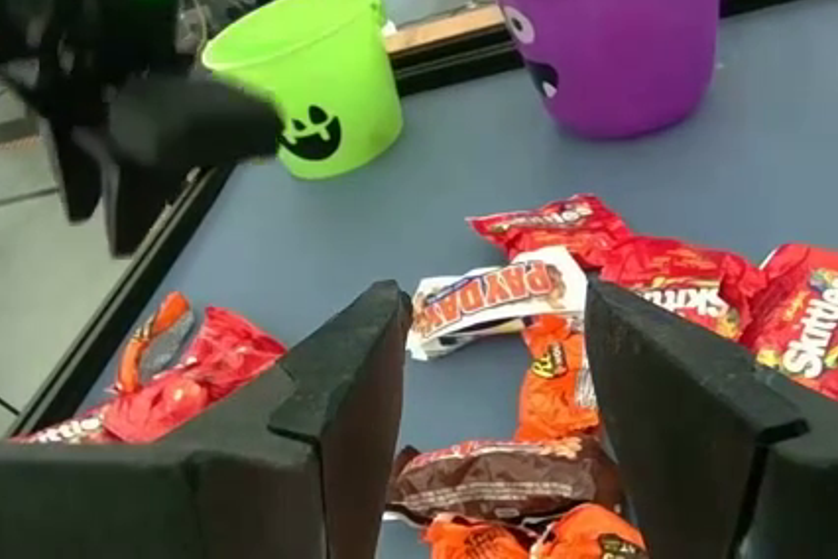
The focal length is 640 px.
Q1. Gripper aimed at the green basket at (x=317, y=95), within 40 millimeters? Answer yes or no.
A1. no

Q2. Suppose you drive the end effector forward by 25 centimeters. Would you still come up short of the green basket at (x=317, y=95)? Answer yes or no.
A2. yes

